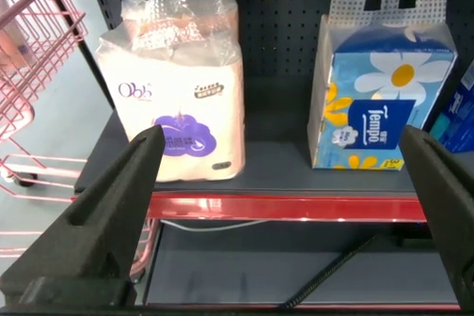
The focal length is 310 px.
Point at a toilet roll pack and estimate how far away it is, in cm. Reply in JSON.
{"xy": [168, 55], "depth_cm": 32.9}
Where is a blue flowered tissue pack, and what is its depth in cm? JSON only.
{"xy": [386, 57], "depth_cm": 31.7}
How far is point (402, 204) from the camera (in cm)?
42.3
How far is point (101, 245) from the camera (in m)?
0.075
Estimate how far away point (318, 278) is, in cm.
72.3
